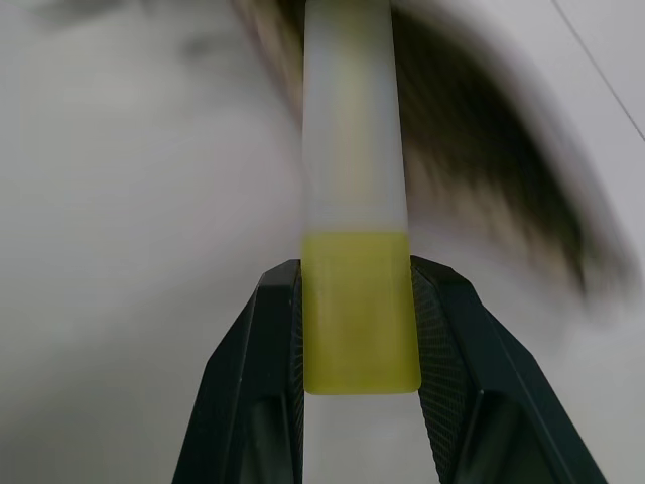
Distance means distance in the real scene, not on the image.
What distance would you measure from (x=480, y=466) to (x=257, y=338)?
0.041 meters

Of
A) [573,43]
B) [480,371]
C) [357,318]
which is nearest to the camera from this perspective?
[480,371]

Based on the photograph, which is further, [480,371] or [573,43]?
[573,43]

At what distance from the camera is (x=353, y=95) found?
9.9 cm

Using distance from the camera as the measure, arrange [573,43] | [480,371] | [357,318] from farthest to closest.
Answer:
[573,43] > [357,318] > [480,371]

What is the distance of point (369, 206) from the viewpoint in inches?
3.58

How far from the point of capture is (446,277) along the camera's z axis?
78 mm

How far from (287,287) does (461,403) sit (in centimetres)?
3.5

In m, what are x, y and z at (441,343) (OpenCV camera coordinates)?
(0.021, 0.017, 0.068)

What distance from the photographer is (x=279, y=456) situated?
0.063 m

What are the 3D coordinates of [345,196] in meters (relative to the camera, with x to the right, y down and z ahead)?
(0.006, -0.010, 0.092)

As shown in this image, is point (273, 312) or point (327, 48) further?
point (327, 48)

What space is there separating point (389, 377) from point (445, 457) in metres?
0.017

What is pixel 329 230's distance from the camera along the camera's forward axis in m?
0.089

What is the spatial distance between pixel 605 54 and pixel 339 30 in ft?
0.715

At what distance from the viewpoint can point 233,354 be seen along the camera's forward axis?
65 mm

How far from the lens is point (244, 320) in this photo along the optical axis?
0.070 metres

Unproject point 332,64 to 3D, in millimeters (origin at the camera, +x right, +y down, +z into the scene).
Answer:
(4, -45, 101)

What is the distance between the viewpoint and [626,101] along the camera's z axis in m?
0.225

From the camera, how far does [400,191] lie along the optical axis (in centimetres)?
9.4

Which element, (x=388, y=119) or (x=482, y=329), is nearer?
(x=482, y=329)

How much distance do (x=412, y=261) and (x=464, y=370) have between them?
3.3cm

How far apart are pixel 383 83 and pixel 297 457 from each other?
0.086m
